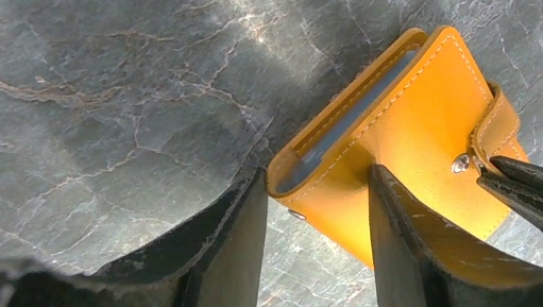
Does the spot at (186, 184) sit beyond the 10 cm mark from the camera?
Yes.
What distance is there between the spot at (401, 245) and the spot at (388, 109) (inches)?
2.3 in.
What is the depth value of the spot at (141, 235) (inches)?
5.8 in.
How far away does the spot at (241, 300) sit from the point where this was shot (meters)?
0.102 m.
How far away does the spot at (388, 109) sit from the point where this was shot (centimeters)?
13.5 cm.
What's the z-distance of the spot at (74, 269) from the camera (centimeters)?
14.6 cm.
